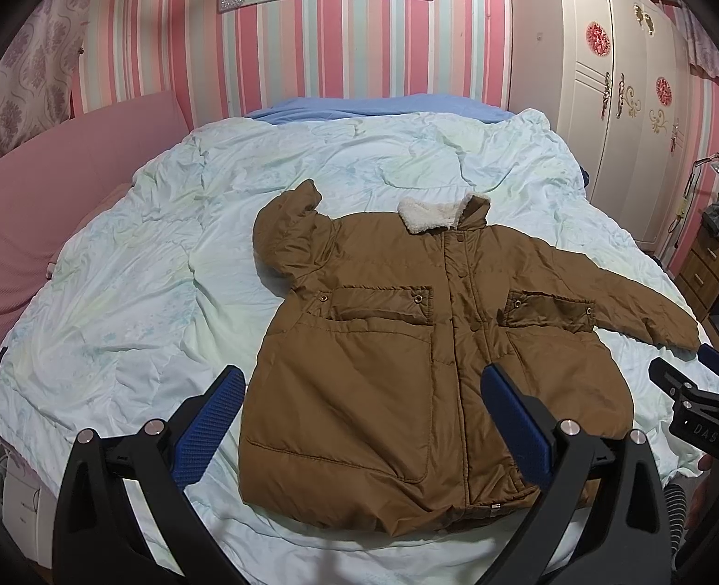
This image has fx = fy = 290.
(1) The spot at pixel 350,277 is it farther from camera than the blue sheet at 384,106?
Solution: No
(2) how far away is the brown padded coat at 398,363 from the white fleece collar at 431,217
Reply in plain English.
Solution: Estimated: 41.3 cm.
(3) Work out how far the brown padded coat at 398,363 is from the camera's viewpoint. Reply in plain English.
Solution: The brown padded coat at 398,363 sits about 30.8 cm away.
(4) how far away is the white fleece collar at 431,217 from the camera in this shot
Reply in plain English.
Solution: 61.8 cm, roughly.
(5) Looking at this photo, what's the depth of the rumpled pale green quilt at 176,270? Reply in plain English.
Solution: I'd say 55.5 cm.
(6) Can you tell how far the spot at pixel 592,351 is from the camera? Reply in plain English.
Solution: It's about 30.6 cm away.
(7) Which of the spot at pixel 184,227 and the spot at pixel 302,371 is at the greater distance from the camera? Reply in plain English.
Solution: The spot at pixel 184,227, it's more distant.
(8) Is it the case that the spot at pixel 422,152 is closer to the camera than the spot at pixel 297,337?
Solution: No
